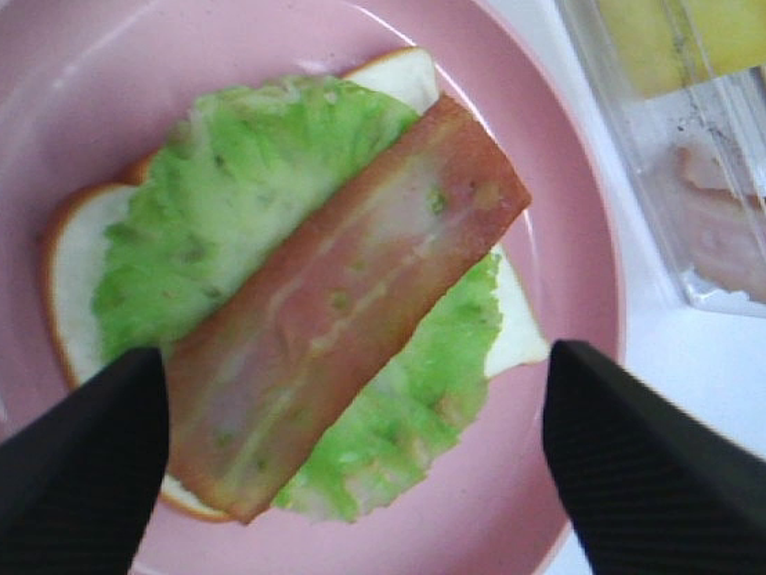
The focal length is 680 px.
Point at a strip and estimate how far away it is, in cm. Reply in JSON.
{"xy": [268, 371], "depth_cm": 16.9}
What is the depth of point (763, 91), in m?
0.32
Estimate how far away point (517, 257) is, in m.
0.23
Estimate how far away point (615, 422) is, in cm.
9.4
